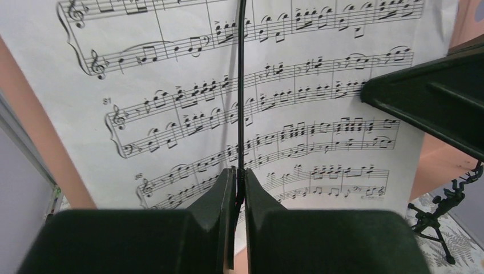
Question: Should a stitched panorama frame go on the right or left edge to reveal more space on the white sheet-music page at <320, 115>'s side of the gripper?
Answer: Right

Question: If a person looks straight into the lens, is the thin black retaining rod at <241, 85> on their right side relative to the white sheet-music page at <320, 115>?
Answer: Yes

